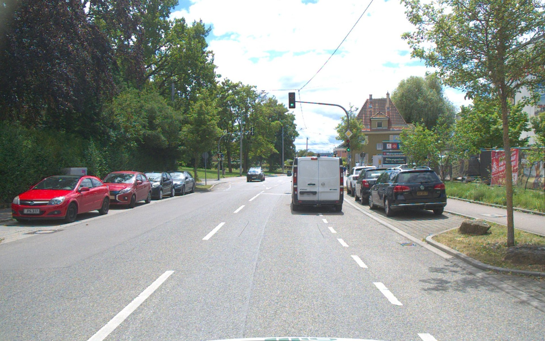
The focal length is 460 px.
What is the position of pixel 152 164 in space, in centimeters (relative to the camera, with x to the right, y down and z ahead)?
(-933, -23, 3441)

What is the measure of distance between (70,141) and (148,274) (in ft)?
65.5

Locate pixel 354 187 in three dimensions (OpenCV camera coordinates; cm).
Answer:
(421, 104, 2505)

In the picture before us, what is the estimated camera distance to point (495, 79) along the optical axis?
8.61 meters

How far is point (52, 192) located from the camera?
14.2 metres

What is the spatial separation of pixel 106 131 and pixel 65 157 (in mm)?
5924

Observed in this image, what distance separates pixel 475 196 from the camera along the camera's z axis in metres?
17.9

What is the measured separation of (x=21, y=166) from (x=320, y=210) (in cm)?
1229

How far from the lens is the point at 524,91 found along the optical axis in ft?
28.6

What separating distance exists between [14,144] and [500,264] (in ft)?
60.3

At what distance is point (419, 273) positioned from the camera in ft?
22.4

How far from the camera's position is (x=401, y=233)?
11.2 metres

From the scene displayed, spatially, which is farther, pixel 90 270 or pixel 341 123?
pixel 341 123

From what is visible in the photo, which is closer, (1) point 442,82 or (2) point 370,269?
(2) point 370,269

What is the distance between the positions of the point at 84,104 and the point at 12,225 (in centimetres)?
1099

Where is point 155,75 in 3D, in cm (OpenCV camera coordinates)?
(-1226, -885, 4615)

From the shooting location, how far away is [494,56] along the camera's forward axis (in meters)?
8.73

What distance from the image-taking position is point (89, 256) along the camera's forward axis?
8.07 meters

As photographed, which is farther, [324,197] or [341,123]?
[341,123]

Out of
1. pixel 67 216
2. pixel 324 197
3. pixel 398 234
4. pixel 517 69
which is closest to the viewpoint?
pixel 517 69

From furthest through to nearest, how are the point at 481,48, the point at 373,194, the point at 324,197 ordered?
the point at 373,194, the point at 324,197, the point at 481,48

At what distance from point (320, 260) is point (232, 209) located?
936 cm

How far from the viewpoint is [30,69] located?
1763cm
